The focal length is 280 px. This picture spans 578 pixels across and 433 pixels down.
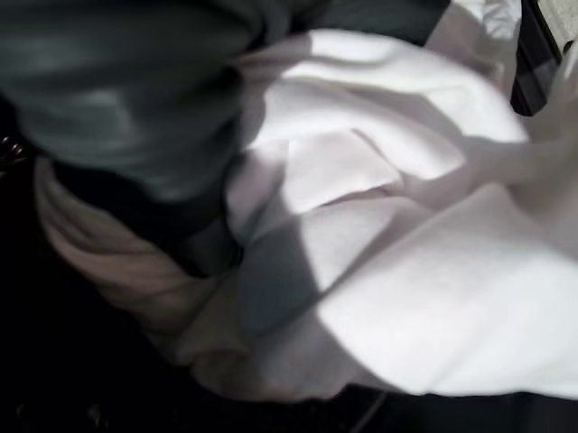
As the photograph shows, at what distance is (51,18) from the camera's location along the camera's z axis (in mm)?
48

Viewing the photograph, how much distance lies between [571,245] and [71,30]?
118 mm

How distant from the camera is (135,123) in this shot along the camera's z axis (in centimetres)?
6.3

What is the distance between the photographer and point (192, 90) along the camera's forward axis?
0.06 m

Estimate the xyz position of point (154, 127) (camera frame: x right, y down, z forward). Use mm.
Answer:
(-27, -23, 65)

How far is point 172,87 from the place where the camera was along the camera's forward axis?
2.43 inches

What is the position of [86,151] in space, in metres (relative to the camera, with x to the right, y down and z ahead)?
(-0.046, -0.019, 0.069)

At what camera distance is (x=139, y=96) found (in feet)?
0.20

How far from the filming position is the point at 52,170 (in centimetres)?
8.4

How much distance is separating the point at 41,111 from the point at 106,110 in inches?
0.60

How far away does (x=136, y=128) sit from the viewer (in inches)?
2.52

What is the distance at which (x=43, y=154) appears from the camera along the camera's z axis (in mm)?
81

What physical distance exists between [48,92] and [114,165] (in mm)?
19
